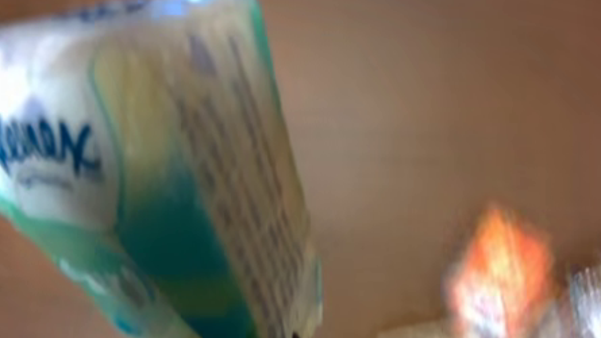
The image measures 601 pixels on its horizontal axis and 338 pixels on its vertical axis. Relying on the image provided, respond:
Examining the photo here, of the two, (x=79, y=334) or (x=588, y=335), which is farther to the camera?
(x=588, y=335)

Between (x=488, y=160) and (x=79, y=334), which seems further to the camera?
(x=488, y=160)

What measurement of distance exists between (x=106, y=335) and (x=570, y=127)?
399 millimetres

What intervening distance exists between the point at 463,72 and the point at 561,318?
0.675ft

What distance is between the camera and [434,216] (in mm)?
350

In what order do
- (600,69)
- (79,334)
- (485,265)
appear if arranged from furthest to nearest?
1. (600,69)
2. (485,265)
3. (79,334)

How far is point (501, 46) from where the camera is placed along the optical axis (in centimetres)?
36.3

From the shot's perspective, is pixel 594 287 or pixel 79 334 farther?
pixel 594 287

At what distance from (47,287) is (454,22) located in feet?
1.238

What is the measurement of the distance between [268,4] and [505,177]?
0.230 m

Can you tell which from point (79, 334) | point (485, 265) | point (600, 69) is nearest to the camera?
point (79, 334)

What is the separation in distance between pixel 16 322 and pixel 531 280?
39.8 centimetres

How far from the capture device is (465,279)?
13.72 inches

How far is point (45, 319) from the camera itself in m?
0.314

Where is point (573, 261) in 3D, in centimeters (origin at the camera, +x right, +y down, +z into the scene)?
(21.5, 7.4, 36.0)

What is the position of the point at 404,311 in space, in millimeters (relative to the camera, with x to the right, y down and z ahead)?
(80, 112, 344)

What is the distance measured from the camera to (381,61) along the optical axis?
35.2cm

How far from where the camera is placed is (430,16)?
358 millimetres

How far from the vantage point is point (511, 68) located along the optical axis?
1.192 ft

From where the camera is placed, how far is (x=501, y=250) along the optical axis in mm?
348

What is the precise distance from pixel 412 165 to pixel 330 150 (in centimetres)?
6.6

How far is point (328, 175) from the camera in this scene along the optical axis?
0.343m

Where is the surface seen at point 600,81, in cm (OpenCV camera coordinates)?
(23.7, -6.8, 37.0)
